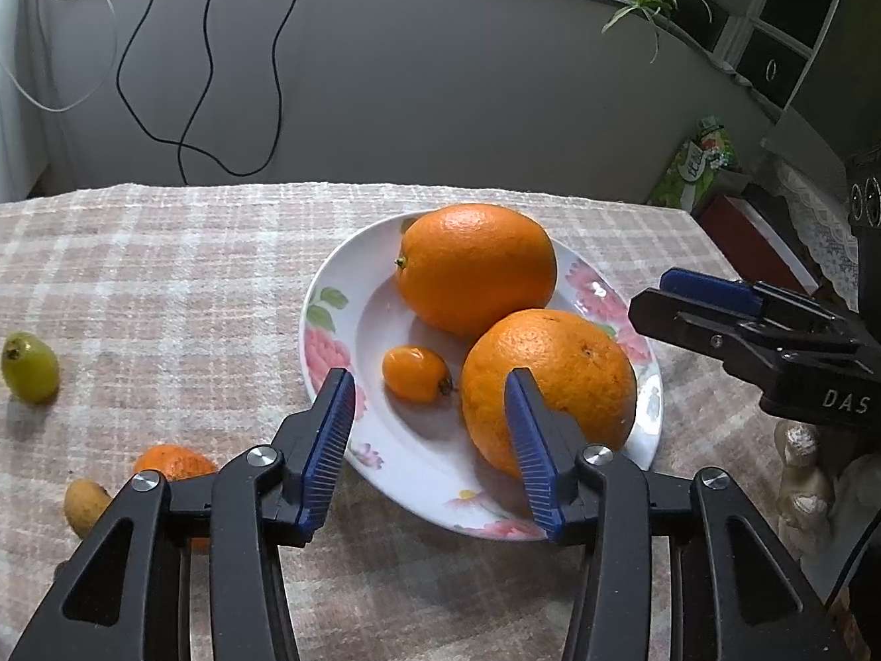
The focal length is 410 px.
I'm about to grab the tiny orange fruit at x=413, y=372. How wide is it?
I'd put it at 3 centimeters.
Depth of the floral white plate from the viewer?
That's 15 centimeters.
